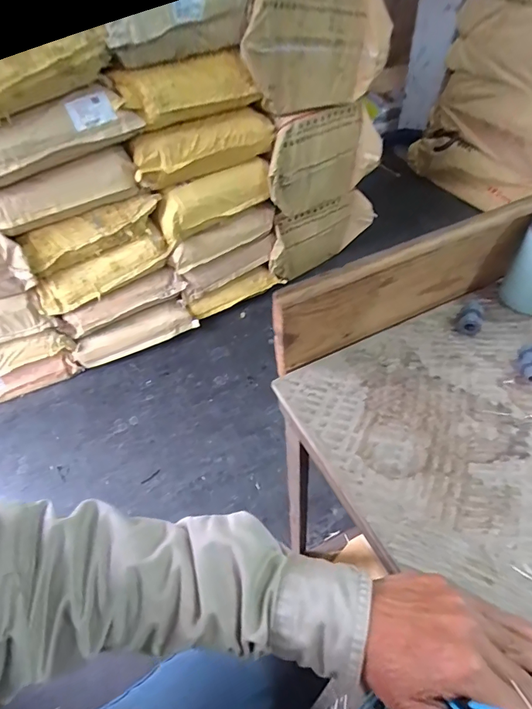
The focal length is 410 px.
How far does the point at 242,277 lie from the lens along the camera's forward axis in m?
1.495

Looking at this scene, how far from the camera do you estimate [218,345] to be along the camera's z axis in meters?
1.478

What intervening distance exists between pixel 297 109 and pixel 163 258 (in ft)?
1.941

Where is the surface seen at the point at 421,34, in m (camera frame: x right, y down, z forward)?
(0.691, -1.422, 1.815)

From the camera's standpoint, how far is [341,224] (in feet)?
5.199

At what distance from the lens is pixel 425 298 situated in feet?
1.502

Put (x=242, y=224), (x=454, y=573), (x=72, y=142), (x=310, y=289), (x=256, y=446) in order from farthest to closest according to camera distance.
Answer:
(x=242, y=224)
(x=256, y=446)
(x=72, y=142)
(x=310, y=289)
(x=454, y=573)

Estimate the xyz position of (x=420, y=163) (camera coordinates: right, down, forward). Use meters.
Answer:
(0.767, -0.951, 2.031)

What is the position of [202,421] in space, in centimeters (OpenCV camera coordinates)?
(-19.7, 20.8, 126.6)

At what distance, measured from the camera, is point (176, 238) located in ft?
4.137

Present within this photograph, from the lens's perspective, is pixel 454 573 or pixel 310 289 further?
pixel 310 289

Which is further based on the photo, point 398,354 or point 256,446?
point 256,446

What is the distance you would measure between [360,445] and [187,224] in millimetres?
1061

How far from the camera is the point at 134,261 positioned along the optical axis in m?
1.228

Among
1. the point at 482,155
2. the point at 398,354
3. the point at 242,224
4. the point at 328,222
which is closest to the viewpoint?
the point at 398,354

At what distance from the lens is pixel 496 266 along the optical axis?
47.2cm

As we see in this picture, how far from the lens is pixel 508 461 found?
1.141 feet

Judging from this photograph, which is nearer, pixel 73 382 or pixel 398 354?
pixel 398 354

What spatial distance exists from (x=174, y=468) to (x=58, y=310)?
22.89 inches

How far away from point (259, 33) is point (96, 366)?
1.066 metres

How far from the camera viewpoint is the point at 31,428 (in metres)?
1.279

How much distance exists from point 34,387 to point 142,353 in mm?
356

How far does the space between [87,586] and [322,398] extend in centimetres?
24.2
